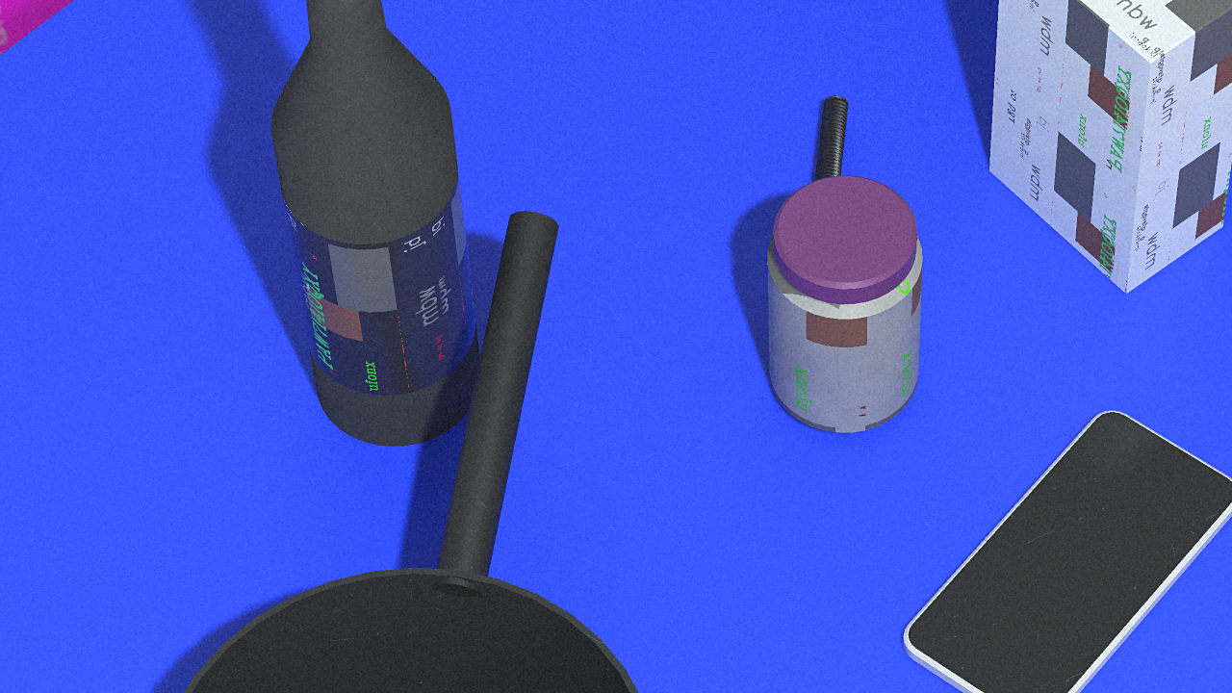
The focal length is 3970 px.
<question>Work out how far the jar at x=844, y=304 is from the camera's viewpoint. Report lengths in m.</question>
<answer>1.71 m.</answer>
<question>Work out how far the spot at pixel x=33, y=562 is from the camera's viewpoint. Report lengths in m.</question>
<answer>1.76 m.</answer>
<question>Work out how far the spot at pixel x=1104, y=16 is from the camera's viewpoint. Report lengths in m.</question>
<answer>1.71 m.</answer>
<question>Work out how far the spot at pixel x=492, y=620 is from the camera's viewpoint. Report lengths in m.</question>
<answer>1.63 m.</answer>
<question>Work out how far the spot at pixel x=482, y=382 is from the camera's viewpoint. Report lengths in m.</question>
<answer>1.65 m.</answer>
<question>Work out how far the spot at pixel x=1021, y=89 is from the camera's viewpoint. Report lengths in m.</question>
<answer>1.80 m.</answer>
